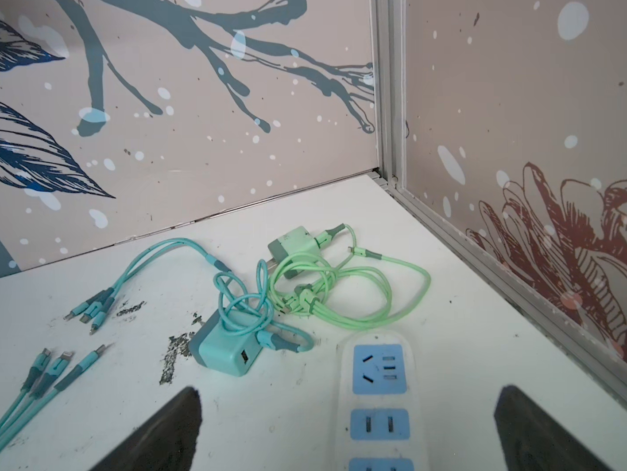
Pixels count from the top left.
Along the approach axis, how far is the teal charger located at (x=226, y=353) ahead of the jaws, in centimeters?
10.0cm from the fingertips.
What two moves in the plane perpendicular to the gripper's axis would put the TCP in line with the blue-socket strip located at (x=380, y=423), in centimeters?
You'd move 1.9cm right and 8.4cm down.
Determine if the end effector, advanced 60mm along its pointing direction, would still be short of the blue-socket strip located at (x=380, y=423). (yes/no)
no
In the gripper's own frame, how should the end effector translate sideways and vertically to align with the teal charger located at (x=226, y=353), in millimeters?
Move 91mm left and 90mm down.
